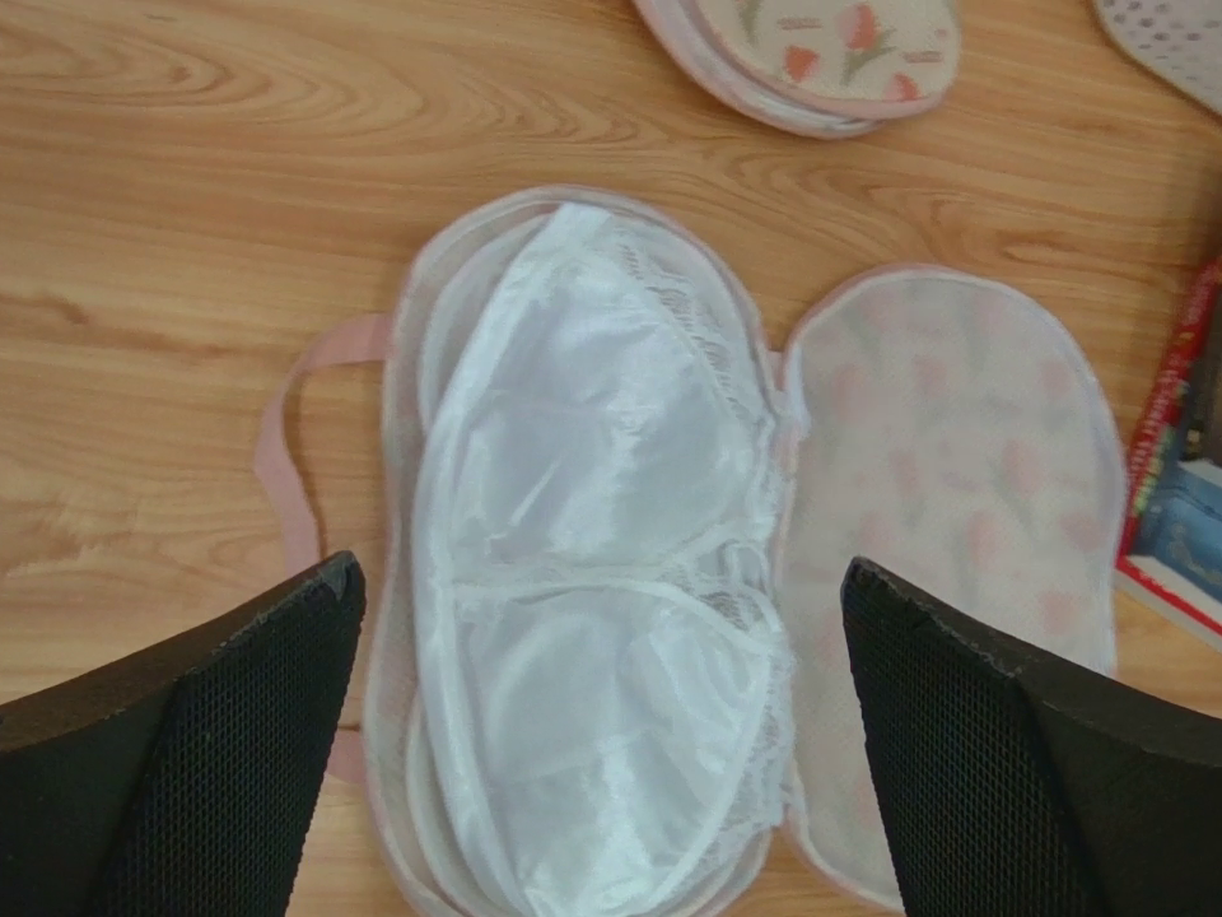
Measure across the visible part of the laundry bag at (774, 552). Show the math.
True span ≈ 40.7 cm
Opposite edges: (288, 552), (1113, 552)
Span in the image = 1113 - 288 = 825 px
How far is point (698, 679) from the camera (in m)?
0.342
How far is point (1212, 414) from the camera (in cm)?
40.3
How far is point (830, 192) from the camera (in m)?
0.422
